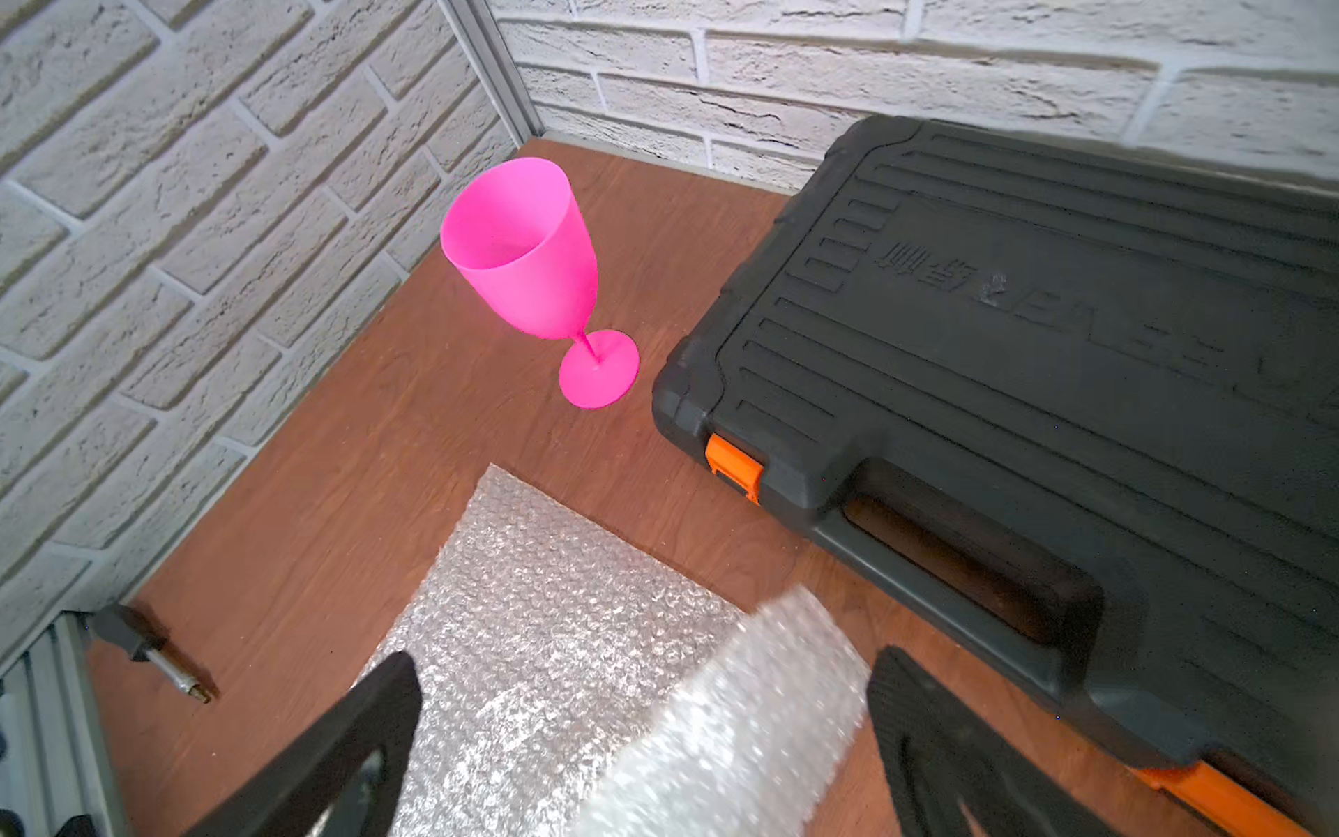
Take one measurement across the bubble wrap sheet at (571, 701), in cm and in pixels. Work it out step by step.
Physical span ≈ 30.5 cm
Edge pixels: (391, 629), (817, 800)
Span in pixels = √((817 − 391)² + (800 − 629)²) = 459 px
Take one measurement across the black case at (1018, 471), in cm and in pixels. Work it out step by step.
Physical span ≈ 28.0 cm
Edge pixels: (983, 658), (1080, 152)
Span in pixels = √((1080 − 983)² + (658 − 152)²) = 515 px
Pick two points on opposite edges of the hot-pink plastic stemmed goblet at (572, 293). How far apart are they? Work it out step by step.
Physical span ≈ 17.8 cm
Edge pixels: (475, 179), (637, 370)
Span in pixels = √((637 − 475)² + (370 − 179)²) = 250 px
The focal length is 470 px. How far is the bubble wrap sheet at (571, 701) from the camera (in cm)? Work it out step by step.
Distance from the camera = focal length × physical span / span in pixels = 470 × 30.5 / 459 = 31.2 cm
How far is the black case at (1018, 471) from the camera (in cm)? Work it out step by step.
Distance from the camera = focal length × physical span / span in pixels = 470 × 28.0 / 515 = 25.6 cm
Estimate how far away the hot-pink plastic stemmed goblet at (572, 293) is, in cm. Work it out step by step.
Distance from the camera = focal length × physical span / span in pixels = 470 × 17.8 / 250 = 33.5 cm
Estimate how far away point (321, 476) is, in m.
0.452
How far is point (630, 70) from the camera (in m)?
0.483
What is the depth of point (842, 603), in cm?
27.9
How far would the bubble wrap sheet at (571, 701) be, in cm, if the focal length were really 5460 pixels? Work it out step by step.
Distance from the camera = focal length × physical span / span in pixels = 5460 × 30.5 / 459 = 362.8 cm
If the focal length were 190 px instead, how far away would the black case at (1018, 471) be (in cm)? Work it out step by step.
Distance from the camera = focal length × physical span / span in pixels = 190 × 28.0 / 515 = 10.3 cm
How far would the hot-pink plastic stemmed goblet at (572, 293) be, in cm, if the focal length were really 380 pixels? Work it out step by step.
Distance from the camera = focal length × physical span / span in pixels = 380 × 17.8 / 250 = 27.1 cm
